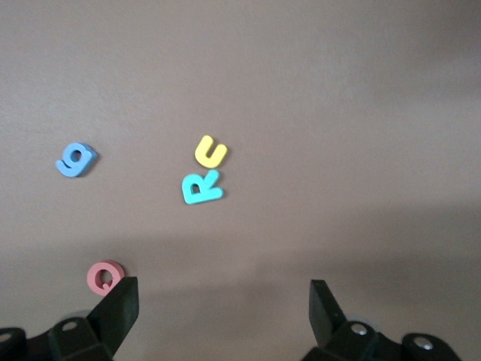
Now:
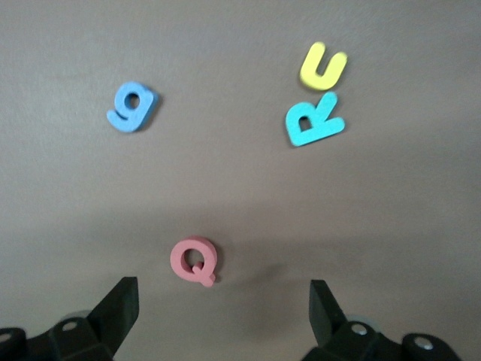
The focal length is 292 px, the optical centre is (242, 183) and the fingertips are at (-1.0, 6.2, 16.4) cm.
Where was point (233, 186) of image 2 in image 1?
[141, 226]
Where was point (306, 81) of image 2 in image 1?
[198, 160]
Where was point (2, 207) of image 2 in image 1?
out of view
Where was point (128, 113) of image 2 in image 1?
[72, 164]
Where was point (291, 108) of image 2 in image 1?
[186, 177]
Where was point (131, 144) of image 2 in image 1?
[71, 186]
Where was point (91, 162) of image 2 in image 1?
[40, 194]
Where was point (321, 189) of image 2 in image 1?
[204, 236]
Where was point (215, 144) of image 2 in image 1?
[132, 194]
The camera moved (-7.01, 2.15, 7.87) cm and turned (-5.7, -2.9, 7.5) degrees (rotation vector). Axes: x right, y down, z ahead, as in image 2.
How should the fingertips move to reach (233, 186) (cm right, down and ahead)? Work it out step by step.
In image 1: (141, 226)
Lens distortion: small
With the camera's turn undone = (141, 226) rotated by (5.7, 2.9, -7.5) degrees = (163, 208)
Parallax in x = 163 - 233 = -70 px
Pixels from centre = 163 - 242 = -79 px
Depth = (focal length · move right - pixels from centre · move ahead) / parallax = (292 · (-7.01) - (-79) · 7.87) / (-70) = (-2046.92 - (-621.73)) / (-70) = -1425.19 / (-70) = 20.4 cm
Right of the camera = (x - centre x) · depth / focal length = (233 - 242) · 20.4 / 292 = -0.6 cm
Down from the camera = (y - centre y) · depth / focal length = (186 - 183) · 20.4 / 292 = 0.2 cm
Offset = (right, down, depth) - fingertips = (-0.6, 0.2, 20.4) - (-1.0, 6.2, 16.4) = (0.4, -6.0, 4.0) cm
Is that point where the fingertips would close? no
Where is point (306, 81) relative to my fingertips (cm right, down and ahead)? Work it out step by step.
In image 1: (198, 160)
Lens distortion: small
With the camera's turn undone = (198, 160) rotated by (5.7, 2.9, -7.5) degrees = (208, 136)
Parallax in x = 208 - 306 = -98 px
Pixels from centre = 208 - 242 = -34 px
Depth = (focal length · move right - pixels from centre · move ahead) / parallax = (292 · (-7.01) - (-34) · 7.87) / (-98) = (-2046.92 - (-267.58)) / (-98) = -1779.34 / (-98) = 18.2 cm
Right of the camera = (x - centre x) · depth / focal length = (306 - 242) · 18.2 / 292 = 4.0 cm
Down from the camera = (y - centre y) · depth / focal length = (81 - 183) · 18.2 / 292 = -6.4 cm
Offset = (right, down, depth) - fingertips = (4.0, -6.4, 18.2) - (-1.0, 6.2, 16.4) = (5.0, -12.6, 1.8) cm
Is that point where the fingertips would close? no
